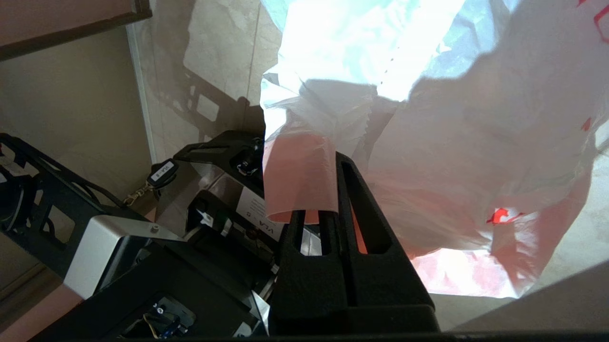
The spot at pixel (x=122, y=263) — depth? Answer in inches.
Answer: 17.5 inches, roughly.
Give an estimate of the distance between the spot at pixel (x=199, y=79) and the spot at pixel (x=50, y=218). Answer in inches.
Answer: Somewhere around 17.9 inches.
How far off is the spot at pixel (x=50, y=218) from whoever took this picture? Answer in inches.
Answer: 18.9 inches or so.
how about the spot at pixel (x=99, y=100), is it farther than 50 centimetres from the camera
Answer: yes
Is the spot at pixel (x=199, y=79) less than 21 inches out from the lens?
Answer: no
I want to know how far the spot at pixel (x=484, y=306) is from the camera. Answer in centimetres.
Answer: 76.2 centimetres, roughly.
